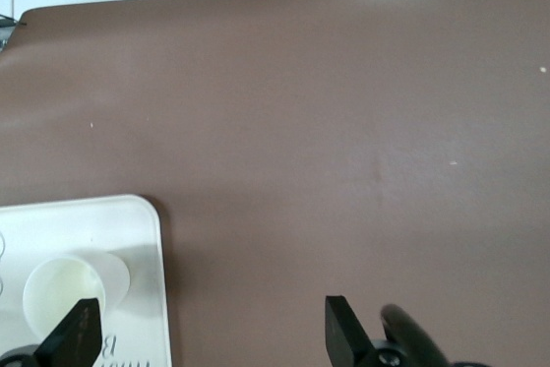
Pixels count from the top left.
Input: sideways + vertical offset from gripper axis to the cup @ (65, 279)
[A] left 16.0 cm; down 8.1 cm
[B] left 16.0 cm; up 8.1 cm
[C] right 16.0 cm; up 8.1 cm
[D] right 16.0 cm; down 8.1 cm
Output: A
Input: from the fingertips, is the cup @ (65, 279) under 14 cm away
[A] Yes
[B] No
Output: B
